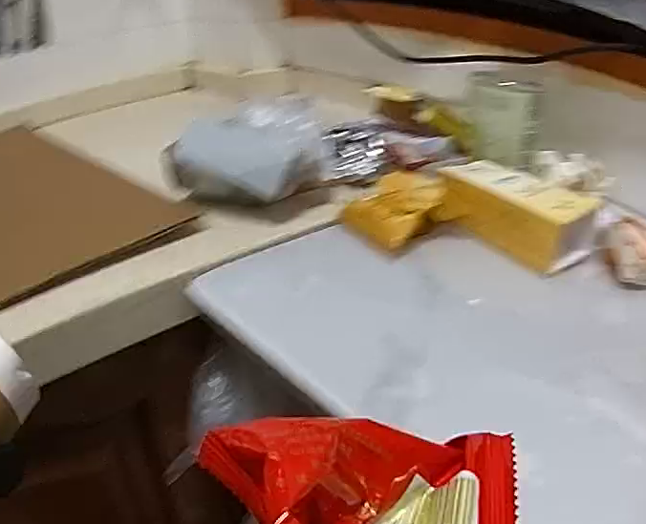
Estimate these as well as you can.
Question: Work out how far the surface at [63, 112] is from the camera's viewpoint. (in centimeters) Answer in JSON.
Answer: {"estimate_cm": 79.7}

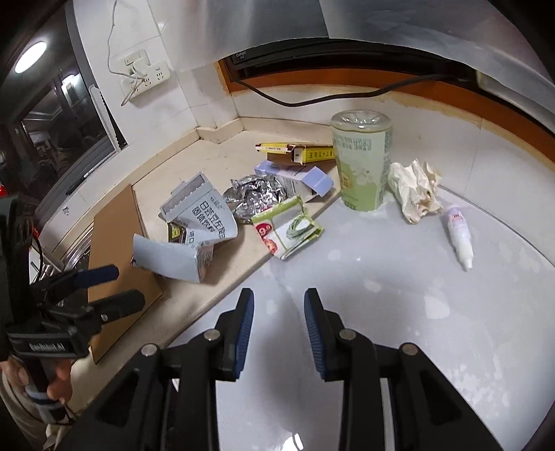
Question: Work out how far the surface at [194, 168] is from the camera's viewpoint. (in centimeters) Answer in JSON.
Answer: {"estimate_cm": 45.4}

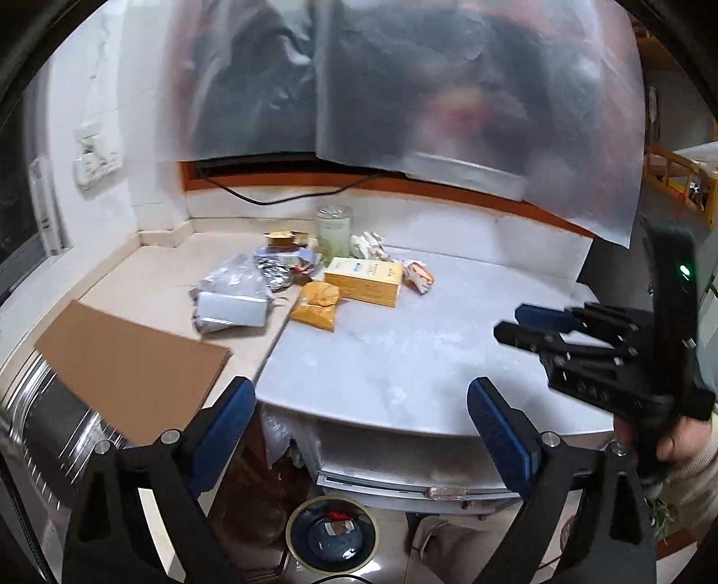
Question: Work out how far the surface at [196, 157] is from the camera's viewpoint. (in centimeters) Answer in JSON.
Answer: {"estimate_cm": 42.9}

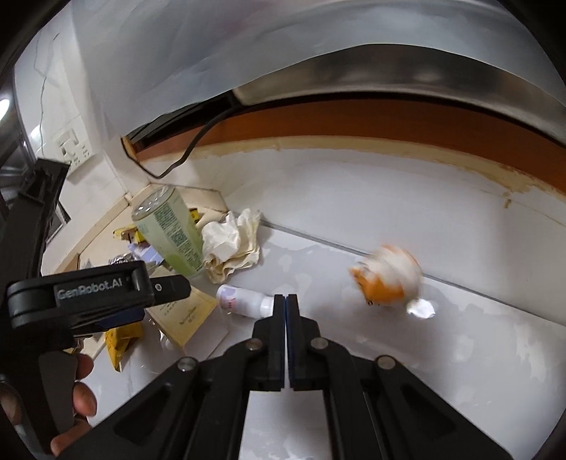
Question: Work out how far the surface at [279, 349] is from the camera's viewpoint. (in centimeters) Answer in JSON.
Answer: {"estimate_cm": 7.8}

